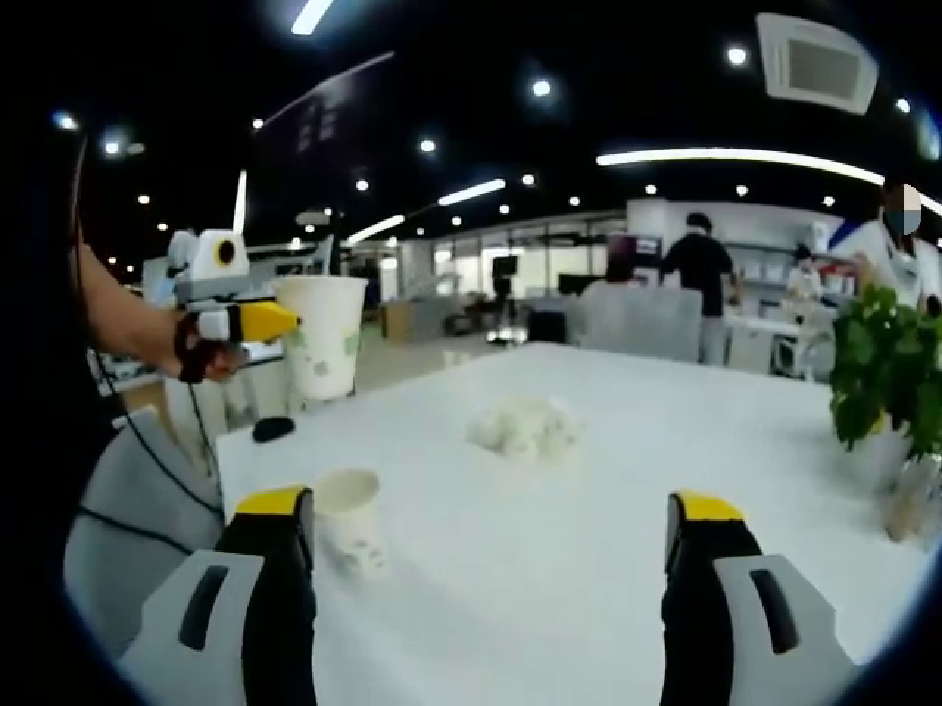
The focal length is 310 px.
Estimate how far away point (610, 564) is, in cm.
23.8
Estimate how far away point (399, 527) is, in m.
0.308
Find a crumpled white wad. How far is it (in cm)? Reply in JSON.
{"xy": [526, 427], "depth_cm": 42.5}
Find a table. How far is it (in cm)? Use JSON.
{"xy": [589, 515], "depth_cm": 31.4}
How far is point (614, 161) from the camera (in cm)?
293.8
